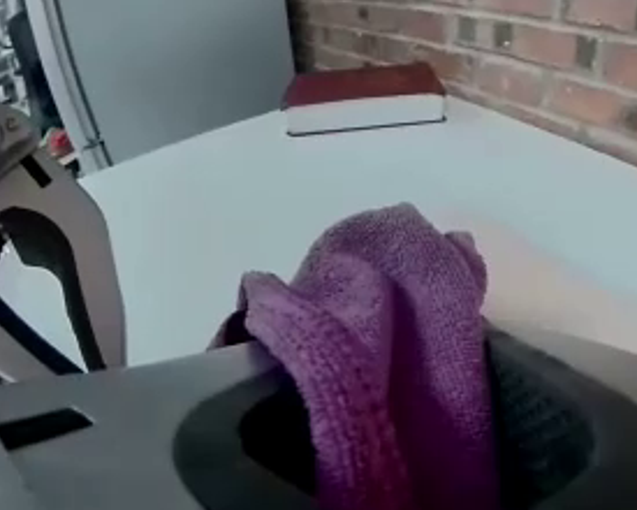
<question>Of pixel column 133, row 348 and pixel column 568, row 267, which one is farther from the camera?</question>
<answer>pixel column 133, row 348</answer>
<question>Which object lies further away from the lens, pixel column 244, row 19 or pixel column 489, row 214?</question>
<answer>pixel column 244, row 19</answer>
<question>What is the distance between the camera and pixel column 570, row 168, in inches? Digits only.</question>
<answer>12.2</answer>
<question>For this image, is pixel column 246, row 33 less than 60 inches away from the camera? Return a boolean.</question>
<answer>True</answer>
<question>What depth would a depth sensor at the camera report for pixel column 184, row 216, in inches? Digits only.</question>
<answer>15.0</answer>
